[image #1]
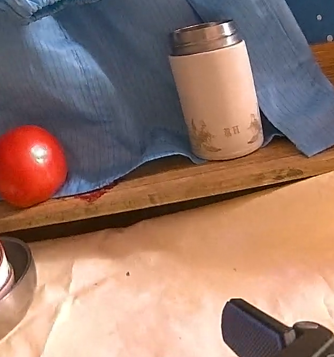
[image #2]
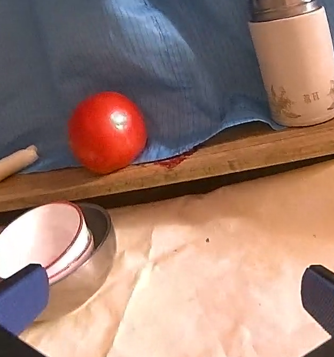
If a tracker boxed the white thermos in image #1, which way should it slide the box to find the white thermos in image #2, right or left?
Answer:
Right
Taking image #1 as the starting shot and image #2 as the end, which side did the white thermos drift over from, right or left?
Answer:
Left
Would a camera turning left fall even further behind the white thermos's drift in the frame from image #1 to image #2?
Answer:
Yes
